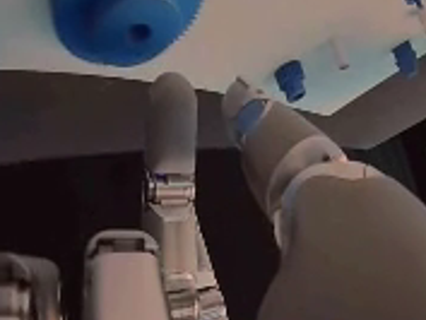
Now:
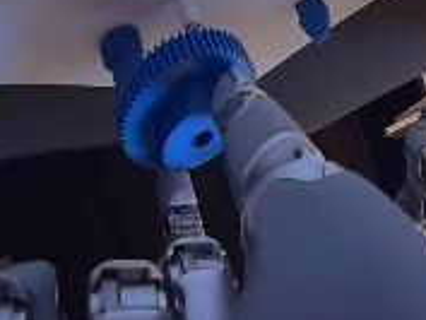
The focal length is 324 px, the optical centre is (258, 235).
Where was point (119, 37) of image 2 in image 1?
[293, 69]
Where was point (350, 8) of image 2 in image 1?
[425, 49]
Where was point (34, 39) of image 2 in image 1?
[242, 63]
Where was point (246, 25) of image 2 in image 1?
[360, 64]
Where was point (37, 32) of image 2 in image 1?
[247, 58]
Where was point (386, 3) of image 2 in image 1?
out of view
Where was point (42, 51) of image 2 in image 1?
[241, 72]
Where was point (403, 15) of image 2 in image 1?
out of view
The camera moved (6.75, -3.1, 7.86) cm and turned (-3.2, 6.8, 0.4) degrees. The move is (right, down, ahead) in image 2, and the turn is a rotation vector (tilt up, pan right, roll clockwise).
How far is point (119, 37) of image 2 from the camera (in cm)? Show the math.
In image 1: (293, 69)
Lens distortion: too large to triangulate
Depth ≈ 14.1 cm
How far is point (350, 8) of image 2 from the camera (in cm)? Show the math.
In image 1: (425, 49)
Lens distortion: too large to triangulate
Depth ≈ 22.4 cm
